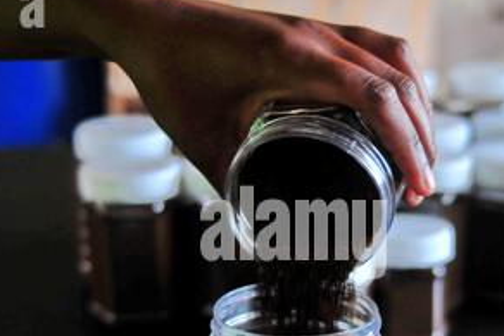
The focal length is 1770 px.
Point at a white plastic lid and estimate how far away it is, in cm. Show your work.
Location: (130, 181)
Edge pixels: (78, 185), (180, 178)
Span in the image = sqrt((180 - 78)**2 + (185 - 178)**2) = 102 px
Actual span ~ 6.8 cm
Depth = focal length * actual span / span in the image = 1770 * 6.8 / 102 = 118.0 cm
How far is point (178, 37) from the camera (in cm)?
97.3
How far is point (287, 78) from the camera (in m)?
0.929
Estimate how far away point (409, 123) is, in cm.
90.0
